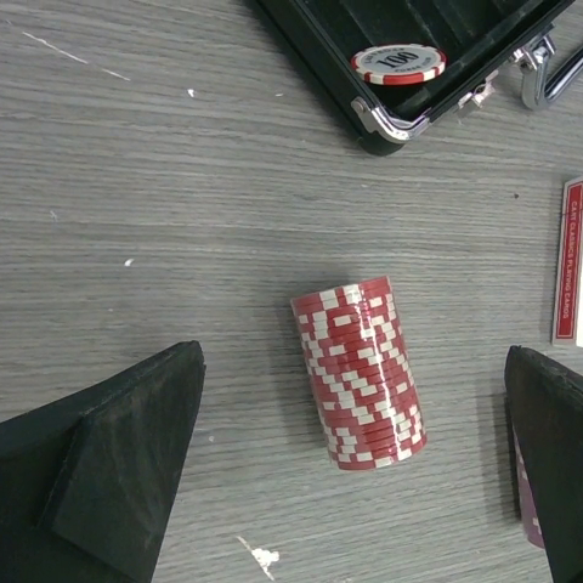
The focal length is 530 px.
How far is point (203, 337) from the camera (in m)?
0.205
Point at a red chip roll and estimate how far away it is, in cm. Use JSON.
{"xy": [345, 316], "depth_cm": 19.0}
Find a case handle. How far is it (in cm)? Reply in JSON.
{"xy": [542, 88], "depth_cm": 26.0}
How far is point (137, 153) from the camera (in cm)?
20.1
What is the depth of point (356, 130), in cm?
21.9
